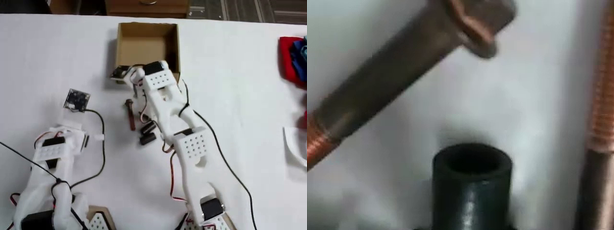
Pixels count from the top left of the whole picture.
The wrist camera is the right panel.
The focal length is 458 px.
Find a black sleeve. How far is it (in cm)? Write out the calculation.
Position in the image: (472, 215)
Edges: (433, 220), (507, 221)
Size in pixels = sqrt((507 - 433)**2 + (221 - 220)**2) = 74 px
Real size ~ 1.8 cm
Distance from the camera = focal length * real size / size in pixels = 458 * 1.8 / 74 = 11.1 cm
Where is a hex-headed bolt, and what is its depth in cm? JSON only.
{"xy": [385, 72], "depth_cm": 9.9}
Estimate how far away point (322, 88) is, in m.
0.109
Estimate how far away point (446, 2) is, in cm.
9.0
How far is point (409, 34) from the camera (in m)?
0.095
